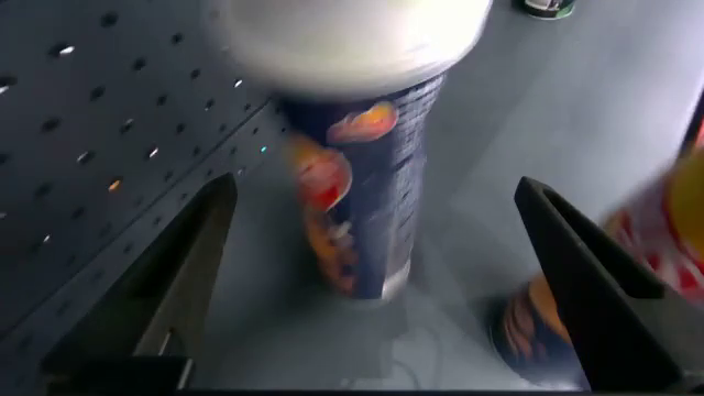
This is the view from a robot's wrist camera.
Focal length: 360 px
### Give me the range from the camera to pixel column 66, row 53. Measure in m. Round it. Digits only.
0.17

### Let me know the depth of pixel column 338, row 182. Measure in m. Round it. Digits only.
0.13

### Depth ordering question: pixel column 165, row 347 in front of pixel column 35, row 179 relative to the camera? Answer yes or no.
yes

